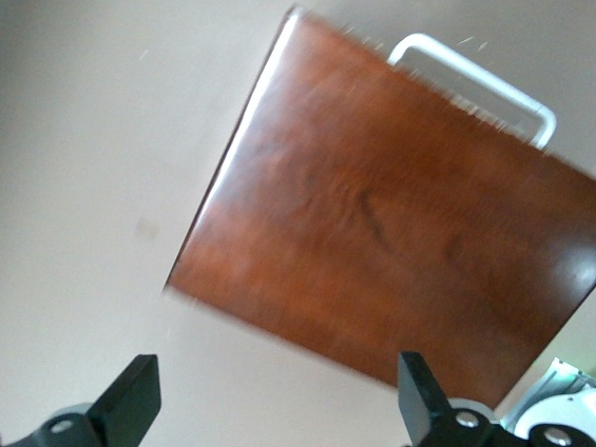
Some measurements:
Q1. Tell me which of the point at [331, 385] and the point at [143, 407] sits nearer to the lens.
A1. The point at [143, 407].

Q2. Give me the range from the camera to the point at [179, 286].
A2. 36.5cm.

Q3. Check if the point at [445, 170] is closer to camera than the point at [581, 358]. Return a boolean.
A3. True

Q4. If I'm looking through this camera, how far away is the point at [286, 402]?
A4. 66.3cm.

